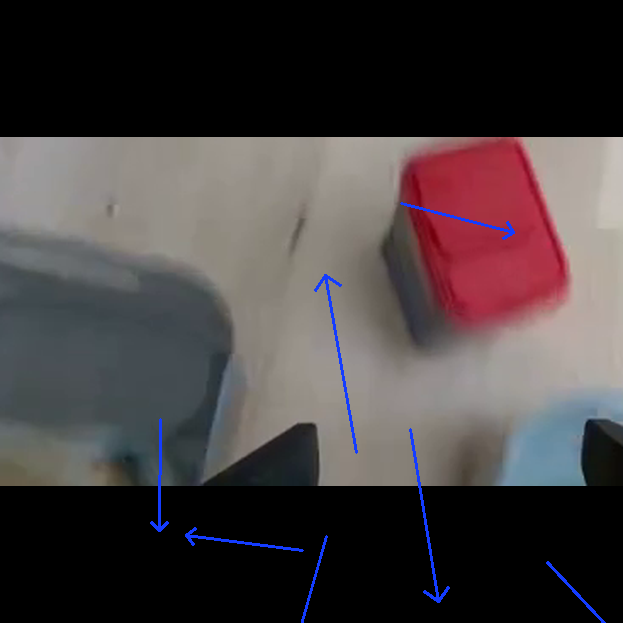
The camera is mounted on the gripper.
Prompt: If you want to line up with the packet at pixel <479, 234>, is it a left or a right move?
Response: The side of the gripper that the packet at pixel <479, 234> is on is the right.

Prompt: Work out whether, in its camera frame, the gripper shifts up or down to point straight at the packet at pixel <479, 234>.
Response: In image space, the end effector points at the packet at pixel <479, 234> after moving up.

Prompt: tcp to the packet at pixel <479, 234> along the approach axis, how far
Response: In the pointing direction, the distance still to close between the jaws and the packet at pixel <479, 234> is 7.6 centimetres.

